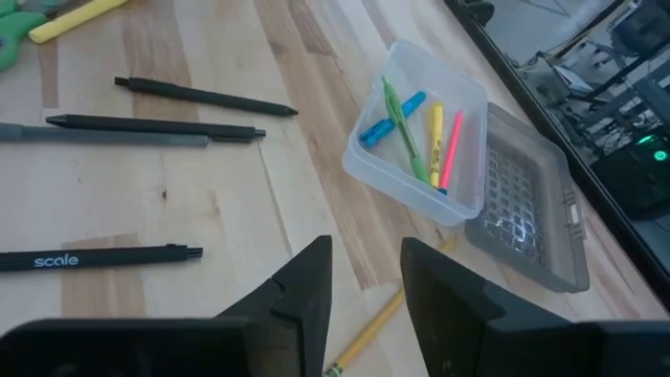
Which would be the incorrect pick if the instruction was 'take the one on the left in this view', the blue pen at (x=380, y=130) or the yellow highlighter at (x=47, y=27)?
the blue pen
Coming at the yellow highlighter at (x=47, y=27) from the same side as the blue pen at (x=380, y=130): is that the right or left in the camera image?
right
